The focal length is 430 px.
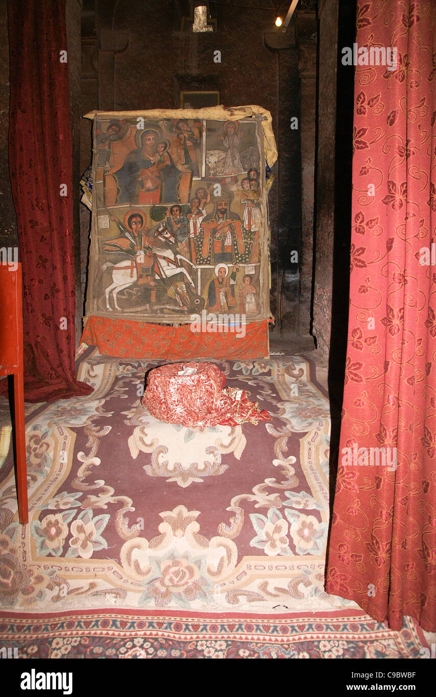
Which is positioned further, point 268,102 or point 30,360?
point 268,102

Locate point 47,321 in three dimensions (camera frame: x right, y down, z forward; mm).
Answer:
(-1346, -218, 3375)

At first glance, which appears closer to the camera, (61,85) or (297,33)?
(61,85)

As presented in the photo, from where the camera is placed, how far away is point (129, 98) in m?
6.65

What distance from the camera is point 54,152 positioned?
3254 millimetres

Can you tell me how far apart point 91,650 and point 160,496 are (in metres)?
0.77

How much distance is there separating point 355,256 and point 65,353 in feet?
8.20

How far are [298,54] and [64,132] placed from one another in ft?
16.1

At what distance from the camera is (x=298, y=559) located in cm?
207

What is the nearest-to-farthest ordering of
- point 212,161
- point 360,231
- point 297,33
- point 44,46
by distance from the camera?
point 360,231 < point 44,46 < point 212,161 < point 297,33

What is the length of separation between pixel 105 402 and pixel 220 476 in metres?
1.09

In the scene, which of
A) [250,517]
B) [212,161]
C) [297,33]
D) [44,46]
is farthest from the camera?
[297,33]

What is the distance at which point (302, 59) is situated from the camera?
19.6 ft

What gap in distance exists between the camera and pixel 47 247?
3.33 meters

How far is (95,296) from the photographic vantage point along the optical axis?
417 cm

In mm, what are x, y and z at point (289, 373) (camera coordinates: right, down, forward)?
(616, 215, 3698)

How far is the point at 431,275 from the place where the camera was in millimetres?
1534

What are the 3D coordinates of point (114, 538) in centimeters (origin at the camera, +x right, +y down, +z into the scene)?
(-51, 94, 211)

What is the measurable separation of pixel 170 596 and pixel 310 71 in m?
6.65

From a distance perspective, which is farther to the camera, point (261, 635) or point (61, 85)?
point (61, 85)

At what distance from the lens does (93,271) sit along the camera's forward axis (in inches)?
165

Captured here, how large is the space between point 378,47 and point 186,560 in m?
2.25

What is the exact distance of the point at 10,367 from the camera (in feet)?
6.34
